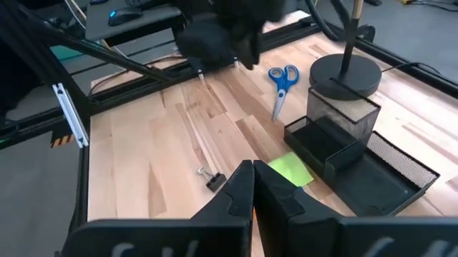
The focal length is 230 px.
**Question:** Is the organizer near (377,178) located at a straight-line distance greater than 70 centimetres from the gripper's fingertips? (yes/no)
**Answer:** No.

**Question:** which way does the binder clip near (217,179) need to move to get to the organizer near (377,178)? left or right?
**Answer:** Right.

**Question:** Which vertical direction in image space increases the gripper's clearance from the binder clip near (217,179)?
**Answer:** Up.

